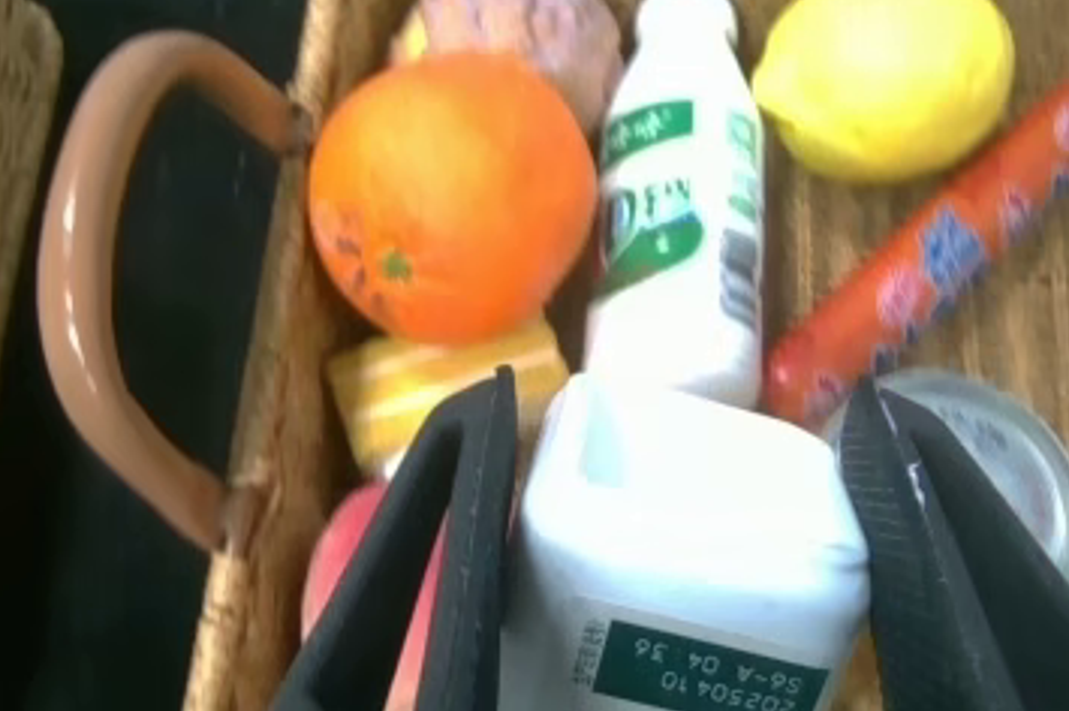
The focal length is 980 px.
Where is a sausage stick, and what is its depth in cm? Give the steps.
Position in the image: (944, 251)
Edges: (909, 222), (970, 288)
Size in the image = √((970 − 909)² + (288 − 222)²) = 90 px
Actual size ≈ 2.8 cm
Distance = focal length × actual size ÷ size in the image = 980 × 2.8 ÷ 90 = 30.5 cm
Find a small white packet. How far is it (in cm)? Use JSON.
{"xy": [673, 634], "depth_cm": 10.9}
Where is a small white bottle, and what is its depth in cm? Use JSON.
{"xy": [676, 197], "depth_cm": 27.8}
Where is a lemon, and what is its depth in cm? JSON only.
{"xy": [883, 67], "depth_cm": 29.1}
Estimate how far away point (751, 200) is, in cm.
28.5
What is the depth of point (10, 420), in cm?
30.2
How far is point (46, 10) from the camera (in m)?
0.35
